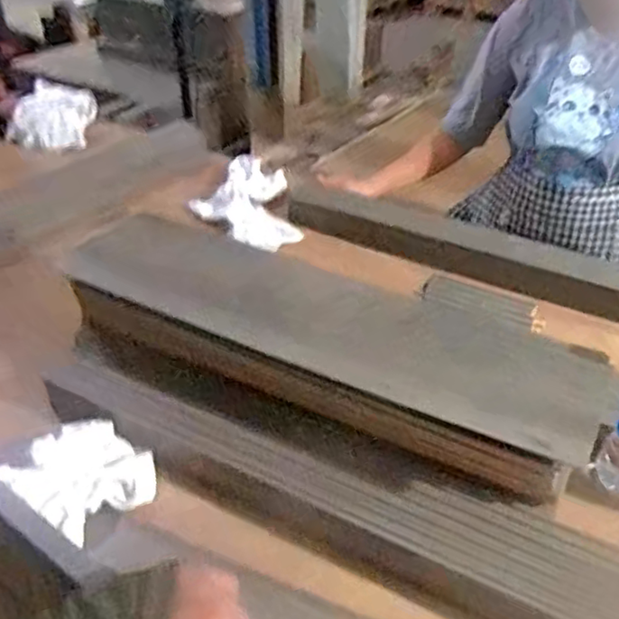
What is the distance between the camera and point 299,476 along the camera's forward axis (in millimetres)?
701

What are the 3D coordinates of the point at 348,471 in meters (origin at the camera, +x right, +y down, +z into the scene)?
(0.043, 0.179, 0.697)

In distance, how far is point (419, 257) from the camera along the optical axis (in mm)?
1145

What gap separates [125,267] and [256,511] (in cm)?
33.8

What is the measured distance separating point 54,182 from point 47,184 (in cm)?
1.4

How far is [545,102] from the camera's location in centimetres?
112.1

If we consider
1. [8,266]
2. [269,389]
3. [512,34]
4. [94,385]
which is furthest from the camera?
[512,34]

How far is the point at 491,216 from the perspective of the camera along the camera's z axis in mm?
1298

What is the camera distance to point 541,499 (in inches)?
25.14

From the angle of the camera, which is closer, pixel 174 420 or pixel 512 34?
pixel 174 420

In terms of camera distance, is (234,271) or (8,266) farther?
(8,266)

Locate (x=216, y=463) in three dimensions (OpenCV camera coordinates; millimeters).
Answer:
(-106, 176, 730)

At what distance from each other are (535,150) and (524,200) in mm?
98

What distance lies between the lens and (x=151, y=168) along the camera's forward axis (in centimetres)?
143.2

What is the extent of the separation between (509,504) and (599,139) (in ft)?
2.375

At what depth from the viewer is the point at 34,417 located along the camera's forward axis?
81.3 cm

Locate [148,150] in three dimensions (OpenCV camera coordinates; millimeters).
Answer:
(-351, -346, 1466)

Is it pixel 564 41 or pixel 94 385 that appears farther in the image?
pixel 564 41

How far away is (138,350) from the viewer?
828 mm

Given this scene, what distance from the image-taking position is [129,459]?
733 millimetres

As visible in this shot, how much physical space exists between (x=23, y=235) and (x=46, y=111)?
358mm

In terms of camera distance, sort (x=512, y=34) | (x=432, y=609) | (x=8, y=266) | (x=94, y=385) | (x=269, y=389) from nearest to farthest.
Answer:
(x=432, y=609) < (x=269, y=389) < (x=94, y=385) < (x=8, y=266) < (x=512, y=34)

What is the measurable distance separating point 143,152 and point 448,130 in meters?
0.666
